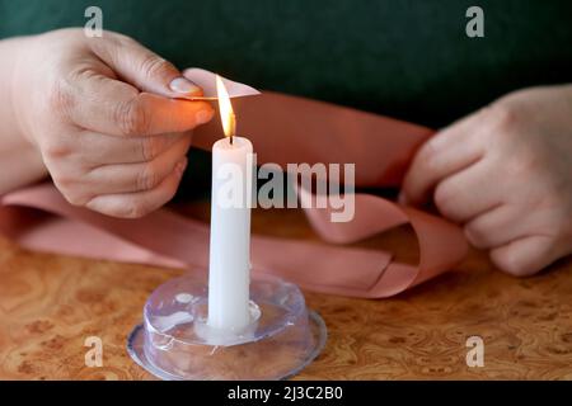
So how far away from us is the clear glass base located at (226, 352) in this picture? approx. 69.8 cm
How far is the spot at (497, 133) from where the picture was taken? approx. 80.8 cm
Ranking the spot at (324, 78) and the white candle located at (230, 227) by distance from the camera, which comes out farther? the spot at (324, 78)
If I'm looking through this camera, how far away is the spot at (247, 3)? approx. 87.3 cm
Estimate the distance from the camera to the spot at (441, 291). approx. 78.8 cm
